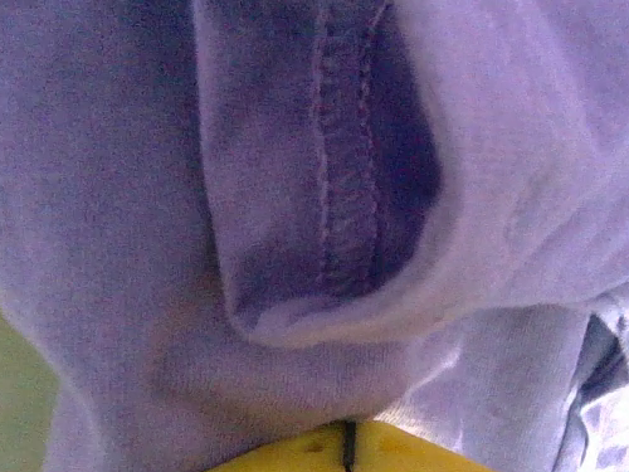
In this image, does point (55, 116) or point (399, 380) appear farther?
point (399, 380)

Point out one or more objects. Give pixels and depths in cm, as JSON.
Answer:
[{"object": "lavender t-shirt", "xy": [106, 213], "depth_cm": 6.2}, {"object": "hem", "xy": [352, 149], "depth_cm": 6.7}]

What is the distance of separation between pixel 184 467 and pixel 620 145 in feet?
0.281

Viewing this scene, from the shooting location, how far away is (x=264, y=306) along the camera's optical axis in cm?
7.1

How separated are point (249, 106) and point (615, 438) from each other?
0.128 m

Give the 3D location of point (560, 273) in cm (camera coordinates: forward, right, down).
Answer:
(8.4, 4.3, 0.7)

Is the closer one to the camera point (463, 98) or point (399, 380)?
point (463, 98)

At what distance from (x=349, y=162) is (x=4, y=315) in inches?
1.85

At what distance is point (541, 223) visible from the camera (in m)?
0.074

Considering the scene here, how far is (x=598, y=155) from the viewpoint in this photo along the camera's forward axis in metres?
0.075

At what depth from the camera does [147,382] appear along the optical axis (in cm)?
6.7

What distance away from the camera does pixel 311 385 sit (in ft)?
0.249

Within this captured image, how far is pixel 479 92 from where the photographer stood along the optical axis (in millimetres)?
62

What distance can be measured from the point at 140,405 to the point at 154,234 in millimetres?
24

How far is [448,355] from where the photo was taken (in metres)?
0.090

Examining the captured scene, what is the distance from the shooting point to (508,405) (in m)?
0.099

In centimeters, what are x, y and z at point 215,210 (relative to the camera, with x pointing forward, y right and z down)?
(6.6, -1.3, -0.3)
